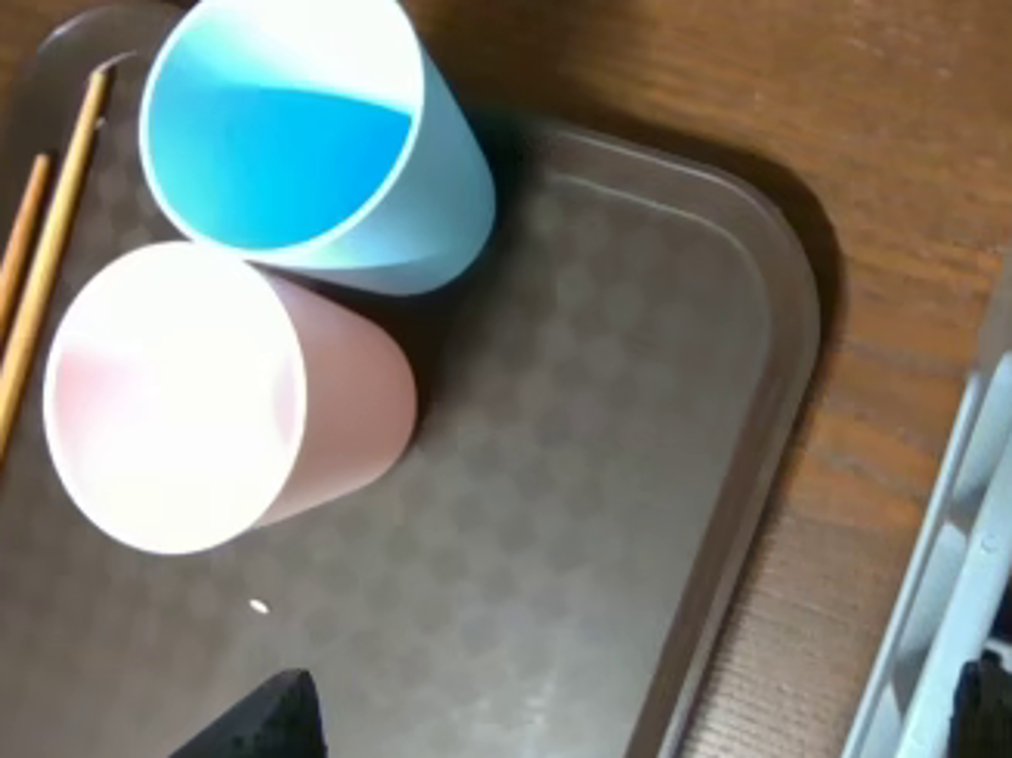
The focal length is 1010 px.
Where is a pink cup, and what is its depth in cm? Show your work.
Pixel: (227, 388)
Opposite edges: (51, 447), (368, 322)
Span in the image = √((368 − 51)² + (447 − 322)²) = 341 px
Actual span ≈ 8.7 cm
Depth = focal length × actual span ÷ span in the image = 1010 × 8.7 ÷ 341 = 25.8 cm
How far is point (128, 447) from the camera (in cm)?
25.6
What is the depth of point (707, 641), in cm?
29.0
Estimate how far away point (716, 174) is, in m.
0.296
